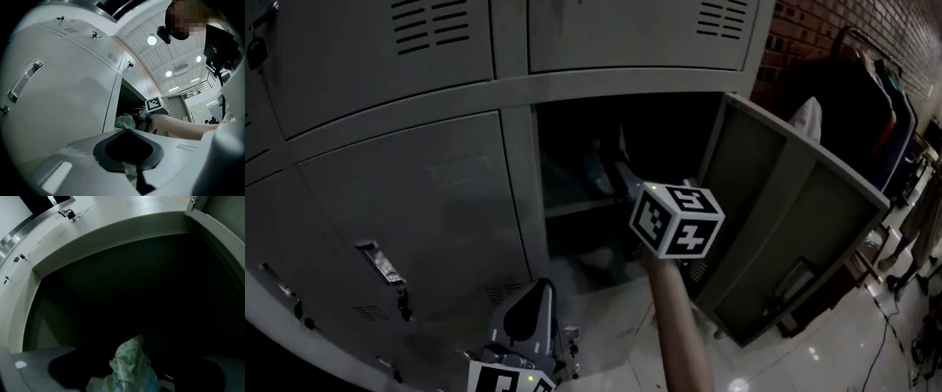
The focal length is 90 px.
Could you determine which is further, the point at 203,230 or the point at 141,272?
the point at 141,272

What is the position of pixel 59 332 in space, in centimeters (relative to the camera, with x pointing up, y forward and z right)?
(-7.7, 16.0, -12.8)

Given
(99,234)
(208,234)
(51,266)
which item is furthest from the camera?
(51,266)

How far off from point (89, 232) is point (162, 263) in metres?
0.10

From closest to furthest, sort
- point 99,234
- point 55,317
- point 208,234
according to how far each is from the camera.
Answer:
point 208,234, point 99,234, point 55,317

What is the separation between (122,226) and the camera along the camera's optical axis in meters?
0.08

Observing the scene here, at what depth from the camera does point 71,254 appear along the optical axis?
0.350 ft

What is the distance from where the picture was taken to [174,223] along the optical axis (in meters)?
0.07

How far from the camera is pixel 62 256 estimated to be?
0.11 meters

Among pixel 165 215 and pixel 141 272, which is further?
pixel 141 272

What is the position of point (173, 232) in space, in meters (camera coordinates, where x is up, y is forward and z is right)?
(0.067, 0.080, 0.053)

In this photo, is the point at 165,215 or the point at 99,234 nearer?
the point at 165,215

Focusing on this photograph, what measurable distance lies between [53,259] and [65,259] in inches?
0.81

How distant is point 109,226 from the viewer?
8.4 centimetres

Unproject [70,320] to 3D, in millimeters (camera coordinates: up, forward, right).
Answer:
(-60, 194, -120)

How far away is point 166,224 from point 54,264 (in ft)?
0.50

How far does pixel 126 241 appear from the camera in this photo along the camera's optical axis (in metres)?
0.09

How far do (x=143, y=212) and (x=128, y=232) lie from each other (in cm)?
2.7

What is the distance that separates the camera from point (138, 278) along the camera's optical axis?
147 mm

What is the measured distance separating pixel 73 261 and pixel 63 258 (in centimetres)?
1.6

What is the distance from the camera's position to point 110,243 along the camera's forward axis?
96mm

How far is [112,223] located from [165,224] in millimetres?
55
